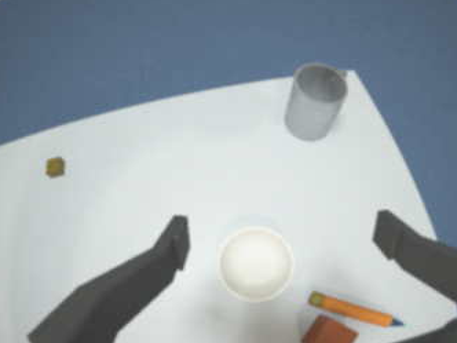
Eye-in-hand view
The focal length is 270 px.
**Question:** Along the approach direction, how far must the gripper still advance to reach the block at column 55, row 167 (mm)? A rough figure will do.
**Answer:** 190 millimeters.

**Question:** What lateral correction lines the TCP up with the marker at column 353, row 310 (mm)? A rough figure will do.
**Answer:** Right by 95 millimeters.

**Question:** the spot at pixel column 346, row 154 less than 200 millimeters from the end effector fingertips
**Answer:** Nope.

